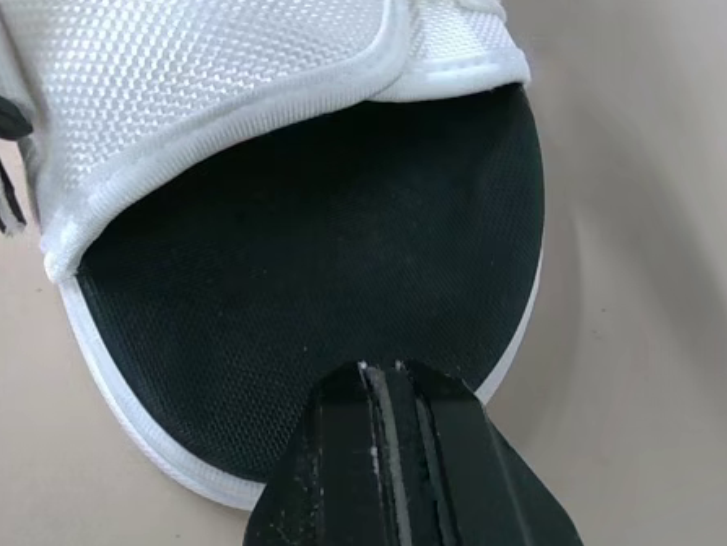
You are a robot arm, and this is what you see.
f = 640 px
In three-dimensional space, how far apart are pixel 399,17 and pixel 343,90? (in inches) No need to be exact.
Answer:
1 inch
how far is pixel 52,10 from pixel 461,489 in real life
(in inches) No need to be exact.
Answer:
Estimated: 3 inches.
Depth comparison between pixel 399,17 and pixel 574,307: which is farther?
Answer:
The farther one is pixel 574,307.
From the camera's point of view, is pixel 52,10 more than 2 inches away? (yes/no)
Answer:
Yes
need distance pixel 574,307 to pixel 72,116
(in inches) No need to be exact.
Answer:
approx 4 inches
